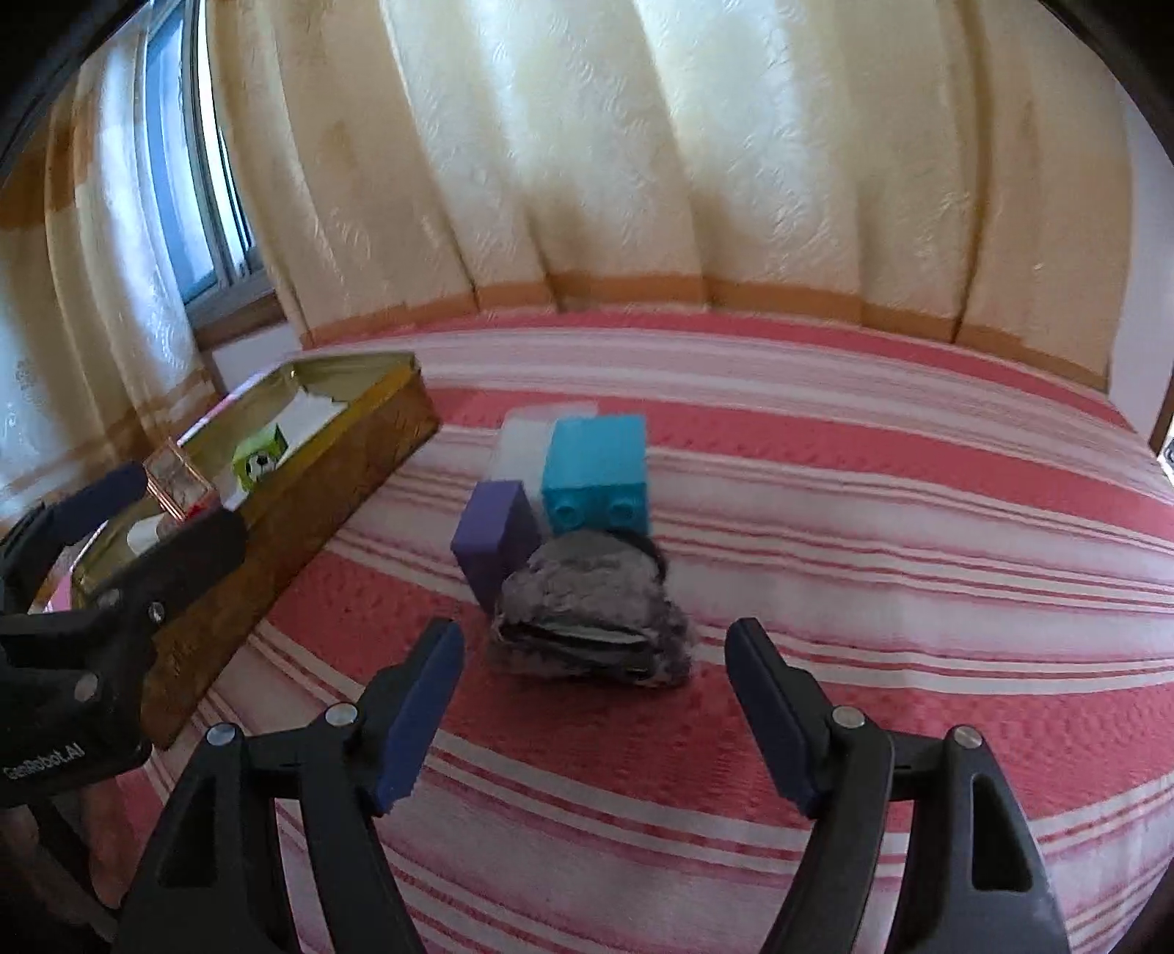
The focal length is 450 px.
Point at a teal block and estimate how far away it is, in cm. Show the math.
Pixel: (596, 465)
Opposite edges: (544, 474), (646, 474)
Size in pixels = 646 - 544 = 102 px
Real size ≈ 3.1 cm
Depth = focal length × real size / size in pixels = 450 × 3.1 / 102 = 13.7 cm
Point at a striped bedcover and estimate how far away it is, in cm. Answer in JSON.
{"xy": [947, 531], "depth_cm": 16.9}
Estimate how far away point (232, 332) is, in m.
0.63
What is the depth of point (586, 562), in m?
0.13
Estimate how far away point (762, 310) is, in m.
0.38
